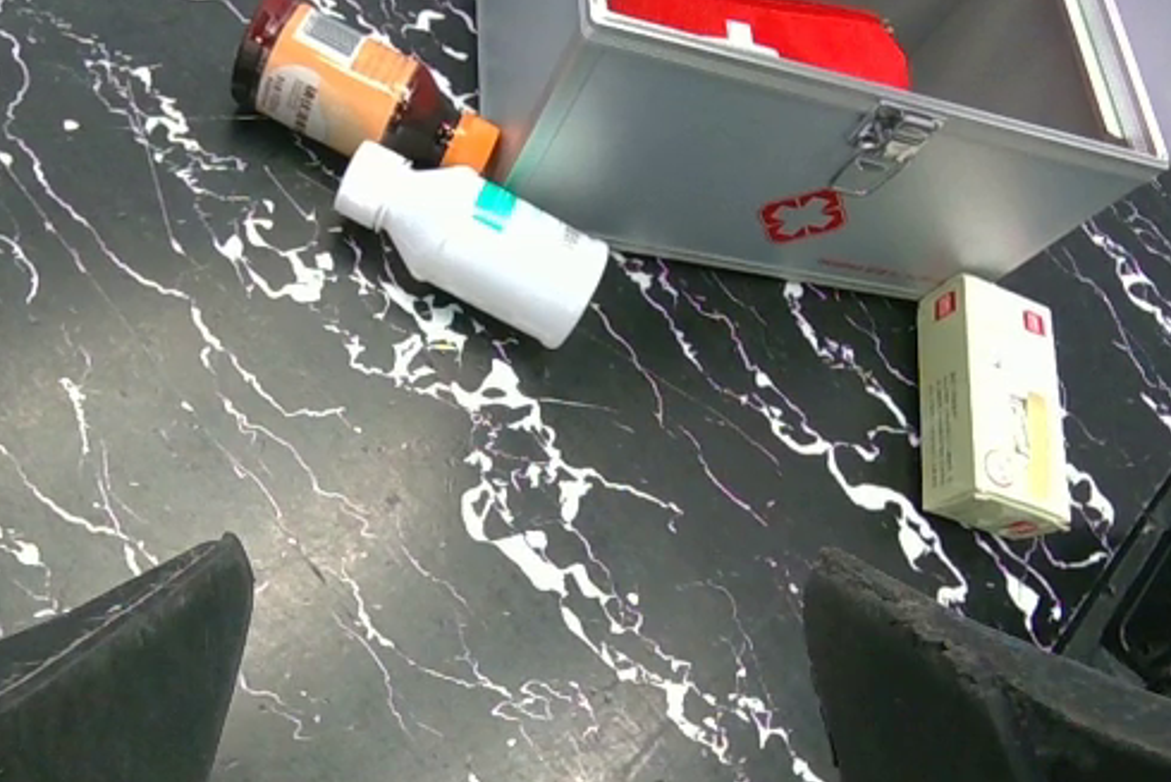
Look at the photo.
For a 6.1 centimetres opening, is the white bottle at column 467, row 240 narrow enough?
Yes

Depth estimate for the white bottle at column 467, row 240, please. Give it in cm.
33.5 centimetres

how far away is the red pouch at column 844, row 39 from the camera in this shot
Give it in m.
0.439 metres

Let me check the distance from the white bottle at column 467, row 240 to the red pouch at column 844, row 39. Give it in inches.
9.2 inches

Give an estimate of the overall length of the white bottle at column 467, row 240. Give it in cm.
9.8 centimetres

